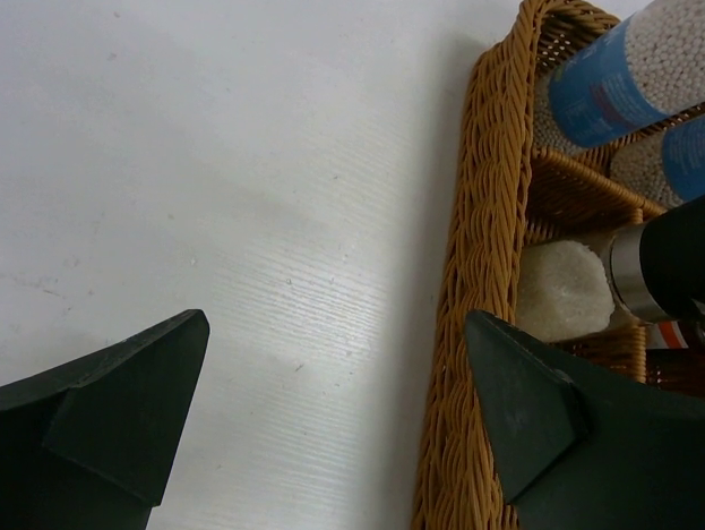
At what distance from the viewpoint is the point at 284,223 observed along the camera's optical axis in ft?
0.79

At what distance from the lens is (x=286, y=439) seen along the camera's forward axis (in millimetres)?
219

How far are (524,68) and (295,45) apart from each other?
0.14m

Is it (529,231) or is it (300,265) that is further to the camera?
(529,231)

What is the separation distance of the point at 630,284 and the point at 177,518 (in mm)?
233

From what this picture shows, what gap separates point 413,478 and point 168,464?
0.16 m

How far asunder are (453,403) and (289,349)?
0.09 m

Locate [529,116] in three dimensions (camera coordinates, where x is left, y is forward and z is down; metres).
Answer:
(-0.099, 0.248, -0.083)

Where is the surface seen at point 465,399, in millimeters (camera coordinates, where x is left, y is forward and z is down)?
(-56, 219, 67)

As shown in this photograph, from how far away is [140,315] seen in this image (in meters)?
0.20

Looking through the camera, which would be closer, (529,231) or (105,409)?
(105,409)

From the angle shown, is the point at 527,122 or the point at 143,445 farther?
the point at 527,122

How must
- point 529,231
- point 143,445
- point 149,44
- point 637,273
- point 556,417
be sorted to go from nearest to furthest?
1. point 556,417
2. point 143,445
3. point 637,273
4. point 149,44
5. point 529,231

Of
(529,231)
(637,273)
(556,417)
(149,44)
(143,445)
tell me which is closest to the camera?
(556,417)

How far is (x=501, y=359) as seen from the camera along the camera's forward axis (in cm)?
11.4

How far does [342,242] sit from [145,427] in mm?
162

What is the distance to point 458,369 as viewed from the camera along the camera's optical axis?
0.23 m

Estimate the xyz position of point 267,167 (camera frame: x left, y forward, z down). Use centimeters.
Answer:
(4.7, 24.4, -5.4)

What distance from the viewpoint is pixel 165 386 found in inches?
4.64

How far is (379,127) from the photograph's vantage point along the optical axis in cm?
28.0

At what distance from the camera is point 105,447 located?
0.09 metres

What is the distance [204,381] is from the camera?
0.21 m
